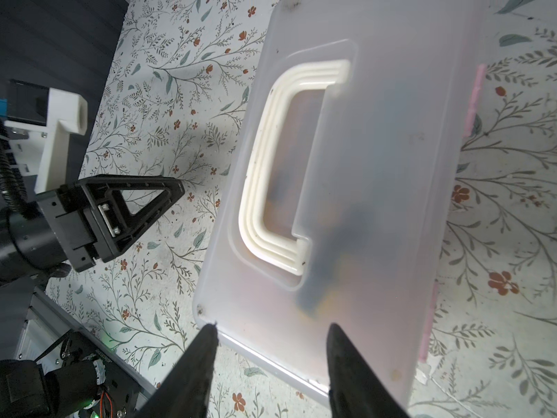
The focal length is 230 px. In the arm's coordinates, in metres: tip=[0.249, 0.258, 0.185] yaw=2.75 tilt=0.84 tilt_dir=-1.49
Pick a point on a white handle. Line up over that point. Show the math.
White handle: pixel (264, 163)
Going straight down, the gripper lands at: (307, 316)
Offset right in the image ≈ -0.022 m
Offset up in the image ≈ 0.089 m
Image right, in the arm's axes = (cos(yaw), sin(yaw)) = (cos(2.75), sin(2.75)) = (-0.924, 0.382)
Image up, in the arm's axes = (-sin(yaw), cos(yaw)) = (-0.382, -0.924)
Move = offset right · image right + offset up · image up = -0.022 · (-0.924, 0.382) + 0.089 · (-0.382, -0.924) = (-0.014, -0.091) m
New position = tip + move = (0.249, 0.258) + (-0.014, -0.091) = (0.235, 0.167) m
Length of the move = √((-0.014)² + (-0.091)²) = 0.092 m
Lined up before the move (within 0.02 m)? 0.092 ≥ 0.02, so no
